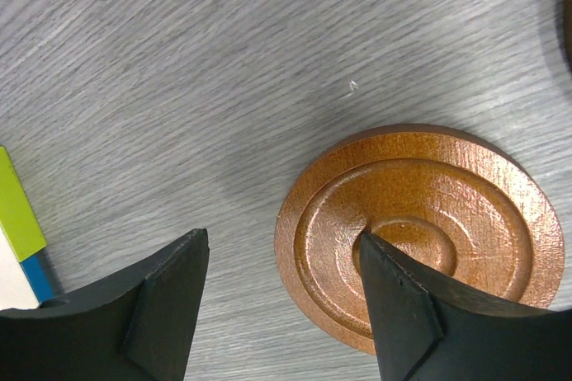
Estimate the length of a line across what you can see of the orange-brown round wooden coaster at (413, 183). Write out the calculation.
True size ≈ 10.5 cm
Edge pixels: (278, 266), (543, 195)
Apparent size = sqrt((543 - 278)^2 + (266 - 195)^2) = 274 px
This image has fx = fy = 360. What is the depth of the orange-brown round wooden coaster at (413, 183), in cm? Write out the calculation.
Distance = focal length * true size / apparent size = 360 * 10.5 / 274 = 13.8 cm
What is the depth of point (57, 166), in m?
0.187
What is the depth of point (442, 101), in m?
0.124
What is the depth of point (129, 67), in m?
0.151
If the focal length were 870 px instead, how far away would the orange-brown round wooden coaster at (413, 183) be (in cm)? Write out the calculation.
Distance = focal length * true size / apparent size = 870 * 10.5 / 274 = 33.3 cm
